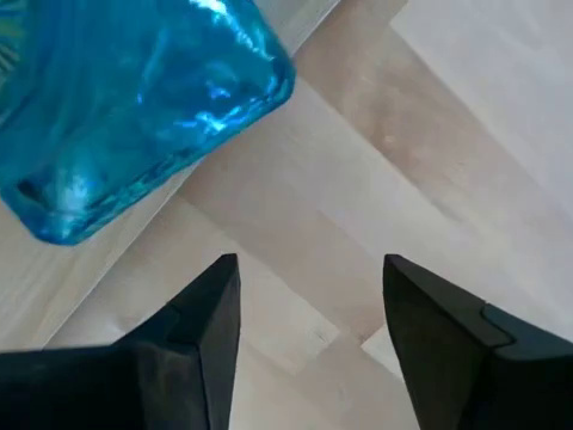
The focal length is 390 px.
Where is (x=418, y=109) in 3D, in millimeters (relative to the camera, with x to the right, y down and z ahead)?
(71, -57, 209)

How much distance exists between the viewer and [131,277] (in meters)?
0.234

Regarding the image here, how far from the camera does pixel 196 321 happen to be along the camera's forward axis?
0.230 feet

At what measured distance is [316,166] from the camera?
8.53 inches

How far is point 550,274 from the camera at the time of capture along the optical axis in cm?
23.9

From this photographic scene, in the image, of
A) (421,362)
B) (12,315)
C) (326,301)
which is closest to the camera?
(421,362)

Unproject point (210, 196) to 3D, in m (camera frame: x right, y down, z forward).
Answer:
(-0.044, -0.011, 0.221)

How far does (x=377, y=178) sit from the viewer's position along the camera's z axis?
0.720ft

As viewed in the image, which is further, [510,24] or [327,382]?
[327,382]

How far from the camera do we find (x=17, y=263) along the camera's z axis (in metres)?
0.185

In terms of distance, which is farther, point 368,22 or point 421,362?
point 368,22

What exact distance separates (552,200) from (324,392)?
0.609ft

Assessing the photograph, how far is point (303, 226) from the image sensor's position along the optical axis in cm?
22.7

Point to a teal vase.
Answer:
(100, 109)

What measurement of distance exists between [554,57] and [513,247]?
10.6 centimetres

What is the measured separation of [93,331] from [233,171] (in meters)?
0.141

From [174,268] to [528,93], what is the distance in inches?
8.73

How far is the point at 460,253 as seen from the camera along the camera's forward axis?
0.768 ft
